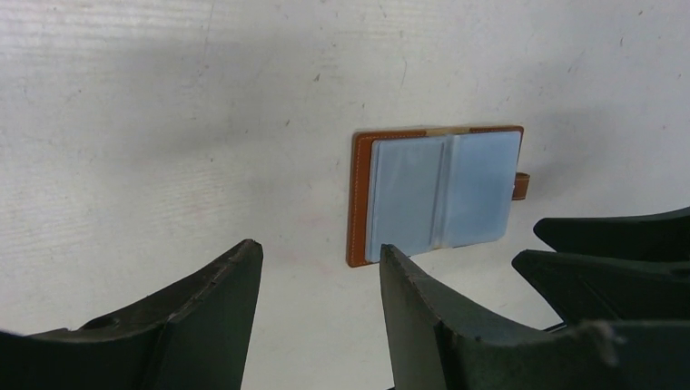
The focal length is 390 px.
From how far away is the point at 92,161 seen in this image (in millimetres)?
208

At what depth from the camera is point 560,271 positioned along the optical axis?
230 millimetres

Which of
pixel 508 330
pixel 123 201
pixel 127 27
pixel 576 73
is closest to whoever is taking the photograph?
pixel 508 330

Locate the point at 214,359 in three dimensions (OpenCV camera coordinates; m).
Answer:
(-0.031, 0.039, 0.091)

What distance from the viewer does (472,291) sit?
384 mm

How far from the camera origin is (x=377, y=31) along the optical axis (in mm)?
258

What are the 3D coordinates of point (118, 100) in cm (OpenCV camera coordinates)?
(-12.1, -5.1, 20.6)

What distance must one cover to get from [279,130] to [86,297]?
15.5 centimetres

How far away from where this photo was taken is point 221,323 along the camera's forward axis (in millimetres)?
98

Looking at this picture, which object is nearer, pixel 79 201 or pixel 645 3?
pixel 79 201

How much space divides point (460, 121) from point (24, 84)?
0.910 ft

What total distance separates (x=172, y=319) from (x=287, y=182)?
19.3cm

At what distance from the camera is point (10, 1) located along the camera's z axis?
175 millimetres

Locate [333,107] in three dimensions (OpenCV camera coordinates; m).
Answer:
(-0.008, -0.058, 0.261)

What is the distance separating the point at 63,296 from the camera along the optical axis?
0.222m

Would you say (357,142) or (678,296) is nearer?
(678,296)

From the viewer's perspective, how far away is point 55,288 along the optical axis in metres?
0.219

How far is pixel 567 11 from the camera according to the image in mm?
324

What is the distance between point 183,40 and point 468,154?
21.4cm

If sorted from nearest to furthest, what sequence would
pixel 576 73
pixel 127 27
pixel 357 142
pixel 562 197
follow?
pixel 127 27
pixel 357 142
pixel 576 73
pixel 562 197

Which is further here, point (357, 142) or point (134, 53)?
point (357, 142)

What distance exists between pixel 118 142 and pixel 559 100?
1.143 ft

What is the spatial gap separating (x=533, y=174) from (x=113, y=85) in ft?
1.120
